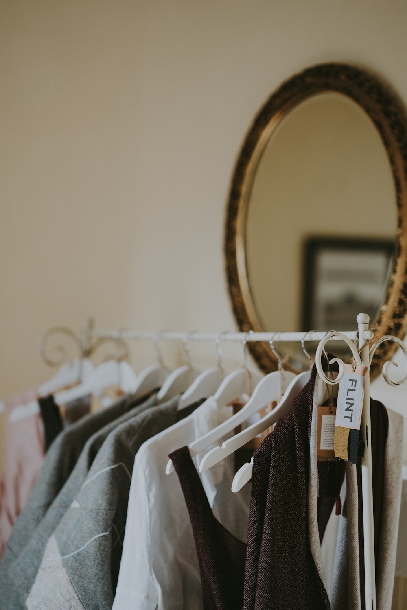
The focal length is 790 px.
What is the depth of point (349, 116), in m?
1.493
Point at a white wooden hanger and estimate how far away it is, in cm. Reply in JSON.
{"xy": [276, 412], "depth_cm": 123.0}
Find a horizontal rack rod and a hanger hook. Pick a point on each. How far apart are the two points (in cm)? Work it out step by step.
Horizontal rack rod: pixel (216, 336), depth ≈ 147.9 cm
Hanger hook: pixel (245, 359), depth ≈ 143.6 cm
Offset across the image ≈ 6.6 cm
Depth offset = 147.9 − 143.6 = 4.3 cm
Straight-line distance = √(offset across the image² + depth offset²) = √(6.6² + 4.3²) = 7.9 cm
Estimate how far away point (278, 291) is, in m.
1.629
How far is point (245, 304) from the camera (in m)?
1.716
